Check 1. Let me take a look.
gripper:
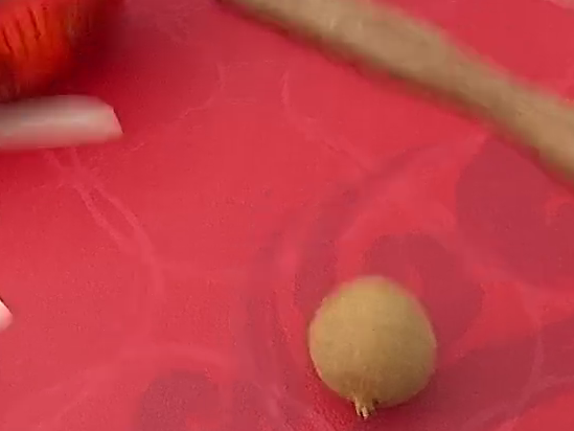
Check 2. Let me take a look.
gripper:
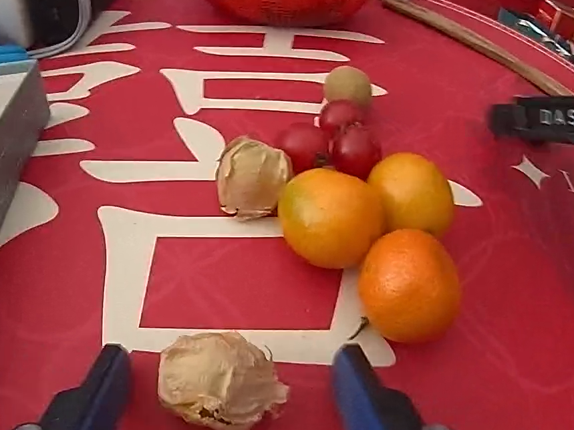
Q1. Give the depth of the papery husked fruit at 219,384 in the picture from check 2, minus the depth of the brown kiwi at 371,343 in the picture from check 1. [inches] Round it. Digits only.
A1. -1

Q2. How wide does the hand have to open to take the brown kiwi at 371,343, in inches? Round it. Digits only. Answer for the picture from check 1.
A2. 1

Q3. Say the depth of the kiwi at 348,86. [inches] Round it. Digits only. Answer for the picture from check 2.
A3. 7

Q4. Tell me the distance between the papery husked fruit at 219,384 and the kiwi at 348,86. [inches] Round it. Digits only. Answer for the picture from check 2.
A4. 6

